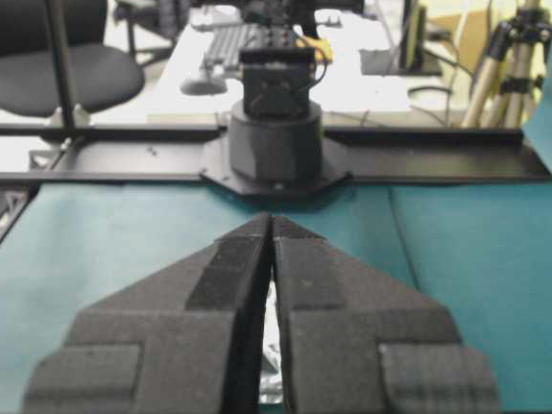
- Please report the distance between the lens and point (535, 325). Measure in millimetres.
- Roughly 565 millimetres from the viewpoint.
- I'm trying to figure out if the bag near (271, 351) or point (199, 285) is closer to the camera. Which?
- Point (199, 285) is in front.
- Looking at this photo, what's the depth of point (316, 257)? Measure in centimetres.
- It's roughly 11.5 centimetres from the lens.
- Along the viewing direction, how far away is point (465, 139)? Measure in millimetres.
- Around 917 millimetres.
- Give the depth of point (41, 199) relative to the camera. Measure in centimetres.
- 76.7 centimetres, roughly.
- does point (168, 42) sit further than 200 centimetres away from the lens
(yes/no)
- yes
